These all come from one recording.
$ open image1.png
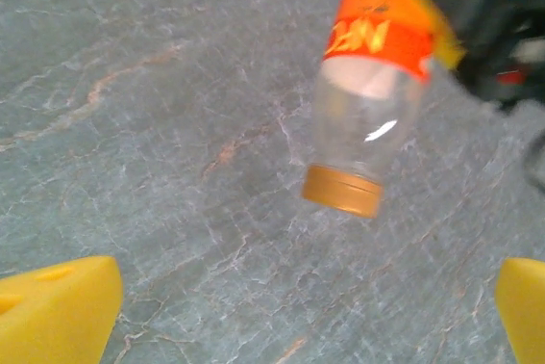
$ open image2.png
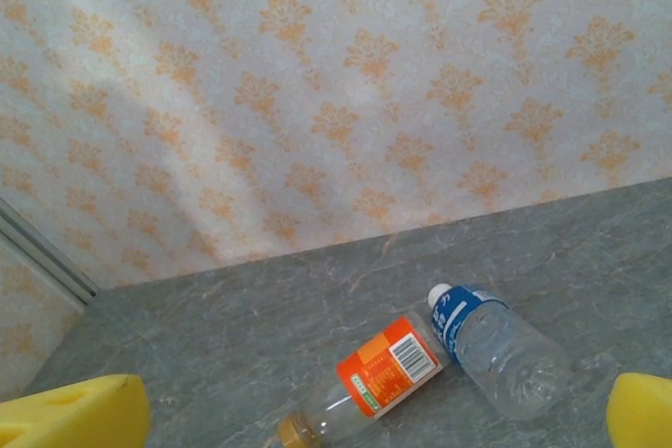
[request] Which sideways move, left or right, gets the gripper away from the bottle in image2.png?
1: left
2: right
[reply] 1
